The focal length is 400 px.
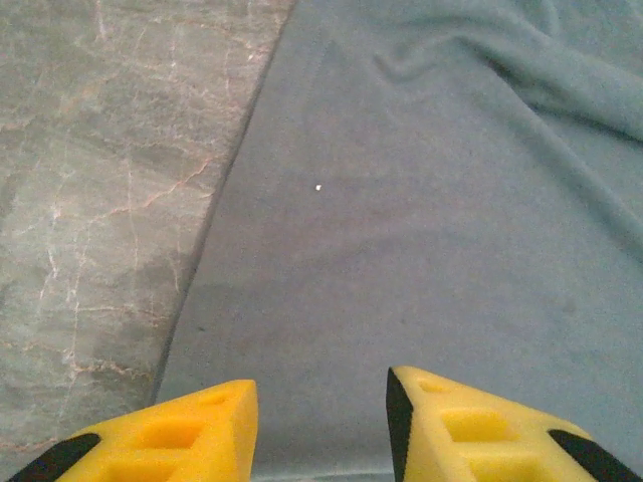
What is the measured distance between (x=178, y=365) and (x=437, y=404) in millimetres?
116

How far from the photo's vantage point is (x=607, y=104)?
26.4 centimetres

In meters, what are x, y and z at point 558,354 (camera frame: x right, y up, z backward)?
(0.138, -0.065, -0.224)

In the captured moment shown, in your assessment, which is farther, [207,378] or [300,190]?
[300,190]

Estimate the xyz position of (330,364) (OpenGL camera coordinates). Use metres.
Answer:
(0.006, -0.055, -0.177)

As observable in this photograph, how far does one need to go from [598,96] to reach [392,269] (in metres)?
0.200

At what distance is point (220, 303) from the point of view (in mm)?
163

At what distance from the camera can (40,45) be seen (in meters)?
0.149

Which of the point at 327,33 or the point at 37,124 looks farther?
the point at 327,33

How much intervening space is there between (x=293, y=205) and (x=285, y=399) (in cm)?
8.5

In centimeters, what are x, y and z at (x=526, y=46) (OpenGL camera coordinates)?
(13.0, 12.1, -24.2)

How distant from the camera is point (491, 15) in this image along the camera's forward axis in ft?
0.769

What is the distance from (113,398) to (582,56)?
0.332 meters

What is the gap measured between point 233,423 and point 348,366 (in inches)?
4.60

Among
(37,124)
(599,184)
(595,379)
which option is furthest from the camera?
(599,184)

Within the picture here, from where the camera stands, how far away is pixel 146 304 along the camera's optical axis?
154mm

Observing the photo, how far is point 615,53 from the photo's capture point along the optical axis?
273mm

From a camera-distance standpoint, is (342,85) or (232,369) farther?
(342,85)

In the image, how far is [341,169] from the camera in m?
0.189

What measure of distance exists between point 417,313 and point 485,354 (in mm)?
47

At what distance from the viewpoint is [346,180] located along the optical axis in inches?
7.46

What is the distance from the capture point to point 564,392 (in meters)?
0.223

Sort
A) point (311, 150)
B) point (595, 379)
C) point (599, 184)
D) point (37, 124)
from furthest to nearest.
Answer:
1. point (599, 184)
2. point (595, 379)
3. point (311, 150)
4. point (37, 124)
